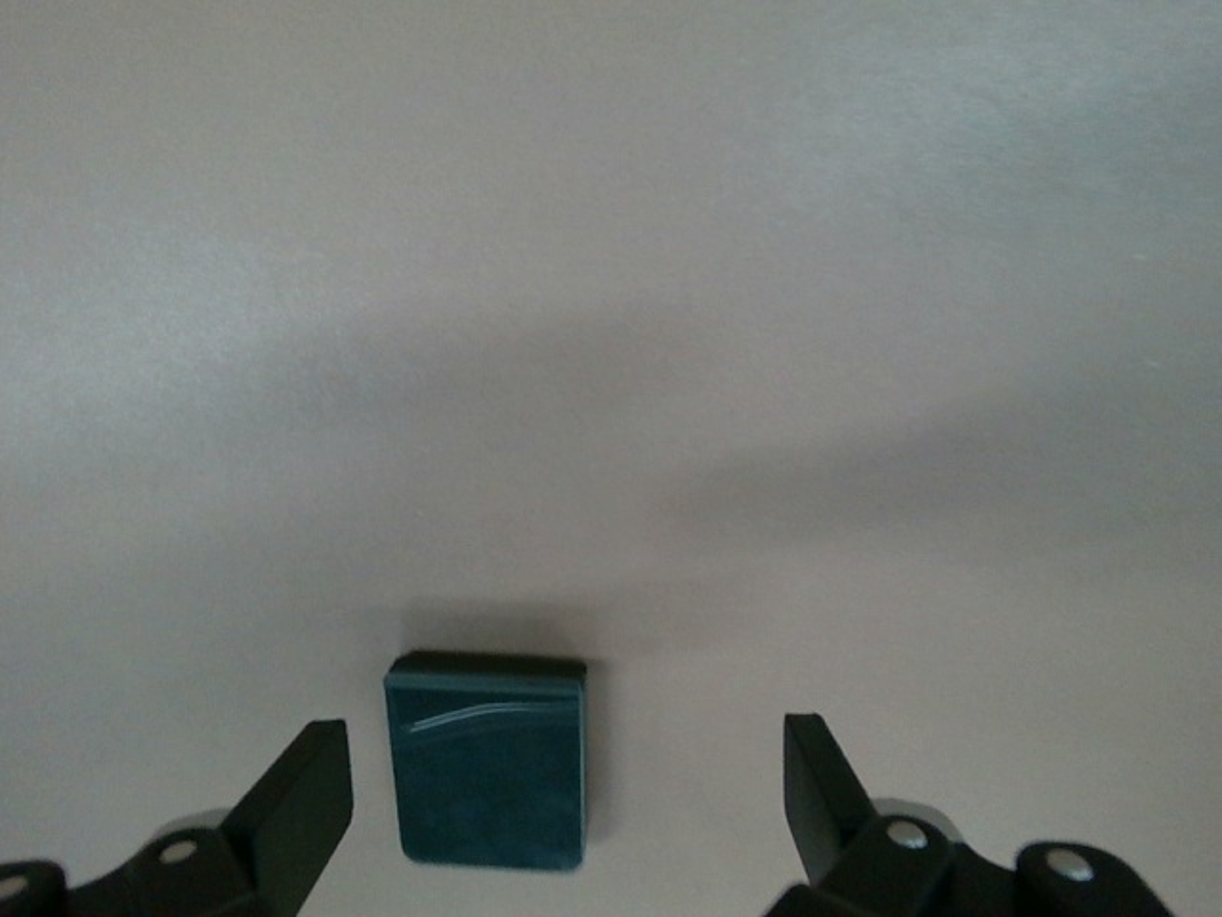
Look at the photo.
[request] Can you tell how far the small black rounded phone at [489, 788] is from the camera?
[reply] 10.4 inches
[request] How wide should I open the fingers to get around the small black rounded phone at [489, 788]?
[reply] 2.7 inches
